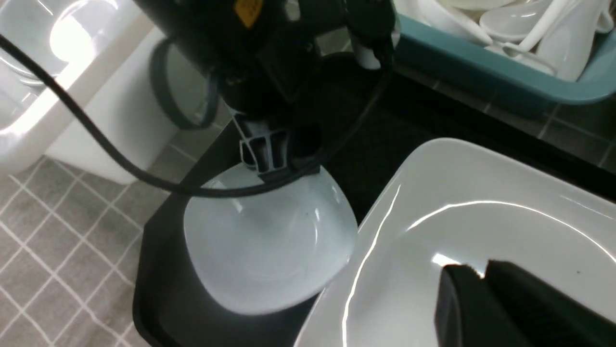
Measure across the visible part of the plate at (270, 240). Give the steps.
True size ≈ 13.4 cm
Edges: (193, 264), (357, 226)
Apparent size = √((357 − 193)² + (264 − 226)²) = 168 px
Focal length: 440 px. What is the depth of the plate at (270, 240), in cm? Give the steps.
Depth = focal length × true size / apparent size = 440 × 13.4 / 168 = 35.1 cm
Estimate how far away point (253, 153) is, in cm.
26.7
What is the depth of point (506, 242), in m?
0.33
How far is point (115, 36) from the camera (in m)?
0.28
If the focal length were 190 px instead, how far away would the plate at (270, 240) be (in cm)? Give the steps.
Depth = focal length × true size / apparent size = 190 × 13.4 / 168 = 15.2 cm
